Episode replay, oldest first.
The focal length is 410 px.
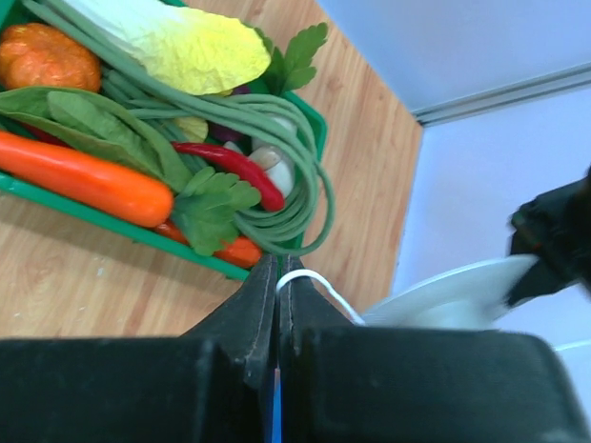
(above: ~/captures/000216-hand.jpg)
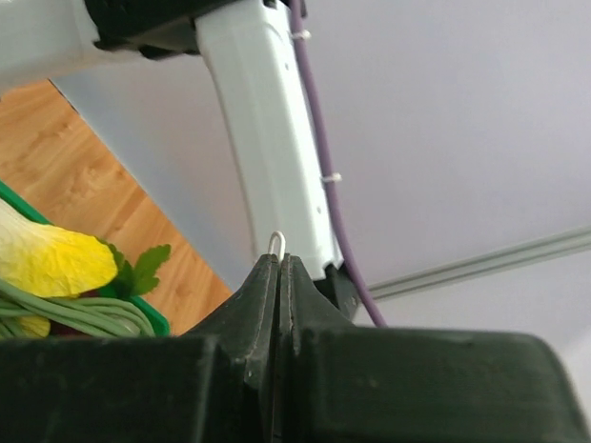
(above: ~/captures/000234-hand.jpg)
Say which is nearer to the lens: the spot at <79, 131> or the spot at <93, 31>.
the spot at <93, 31>
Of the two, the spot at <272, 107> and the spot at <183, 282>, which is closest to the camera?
the spot at <272, 107>
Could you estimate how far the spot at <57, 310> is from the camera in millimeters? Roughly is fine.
around 429mm
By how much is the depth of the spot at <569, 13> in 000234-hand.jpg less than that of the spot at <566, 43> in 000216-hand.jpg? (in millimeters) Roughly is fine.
105mm
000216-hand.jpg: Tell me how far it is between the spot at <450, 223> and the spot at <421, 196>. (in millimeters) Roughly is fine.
around 95mm
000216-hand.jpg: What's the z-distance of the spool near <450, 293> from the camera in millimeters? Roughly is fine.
around 298mm
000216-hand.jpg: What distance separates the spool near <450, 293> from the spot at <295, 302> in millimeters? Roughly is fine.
around 230mm
